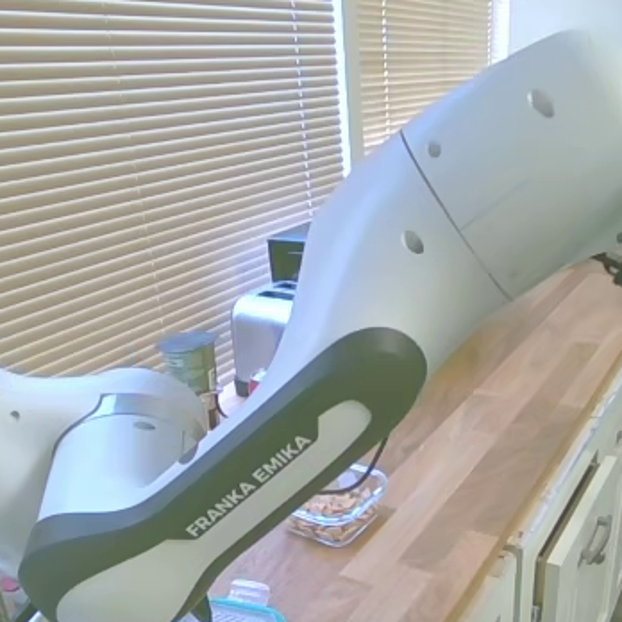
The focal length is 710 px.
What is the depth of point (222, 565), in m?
0.384
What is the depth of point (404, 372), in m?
0.342
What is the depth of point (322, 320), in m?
0.339
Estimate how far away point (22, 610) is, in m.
0.504
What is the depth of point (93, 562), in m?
0.359
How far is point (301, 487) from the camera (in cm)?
36.5
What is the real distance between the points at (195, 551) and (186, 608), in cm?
4.7
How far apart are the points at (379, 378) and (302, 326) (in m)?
0.046
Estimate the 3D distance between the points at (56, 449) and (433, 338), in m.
0.244
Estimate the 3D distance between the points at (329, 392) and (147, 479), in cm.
13.3
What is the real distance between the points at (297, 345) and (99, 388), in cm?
16.7
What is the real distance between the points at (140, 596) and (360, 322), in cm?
18.5
